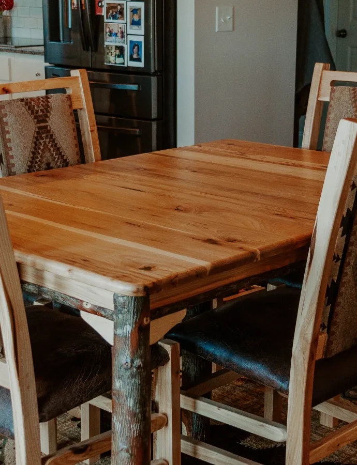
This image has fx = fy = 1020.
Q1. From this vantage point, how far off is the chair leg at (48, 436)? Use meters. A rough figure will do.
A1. 3.38

